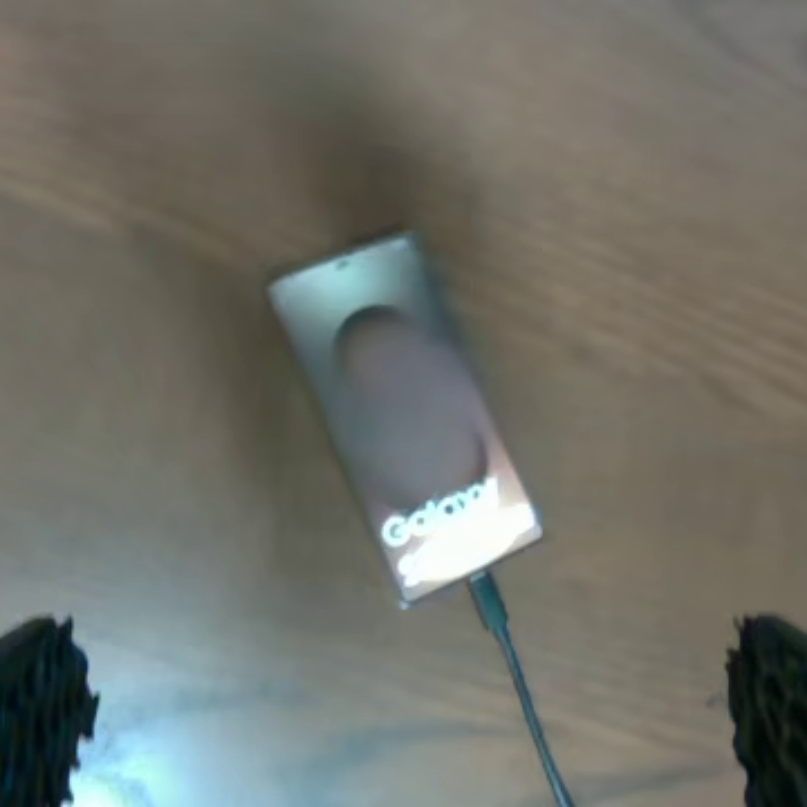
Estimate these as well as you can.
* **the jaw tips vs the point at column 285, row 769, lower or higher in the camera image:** higher
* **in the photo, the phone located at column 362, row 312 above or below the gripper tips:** above
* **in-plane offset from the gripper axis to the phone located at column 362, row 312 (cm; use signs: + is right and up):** [-2.0, -4.0]
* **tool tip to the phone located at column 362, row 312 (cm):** 25.9
